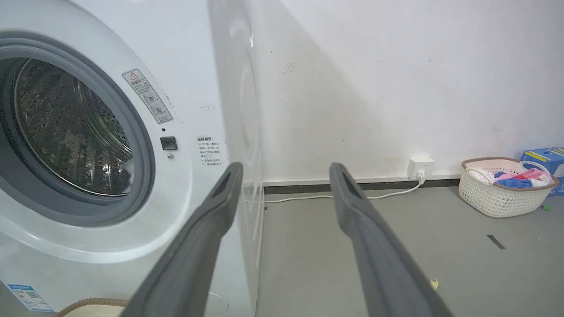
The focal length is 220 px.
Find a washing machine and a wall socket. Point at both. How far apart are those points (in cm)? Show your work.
Washing machine: at (130, 85), depth ≈ 29.6 cm
Wall socket: at (421, 163), depth ≈ 90.5 cm
Difference in the image plane ≈ 81.9 cm
Depth difference = 90.5 - 29.6 = 60.9 cm
Total distance = sqrt(difference in the image plane^2 + depth difference^2) = sqrt(81.9^2 + 60.9^2) = 102.1 cm
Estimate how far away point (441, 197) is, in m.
0.909
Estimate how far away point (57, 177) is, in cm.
46.1
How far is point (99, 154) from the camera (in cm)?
68.6
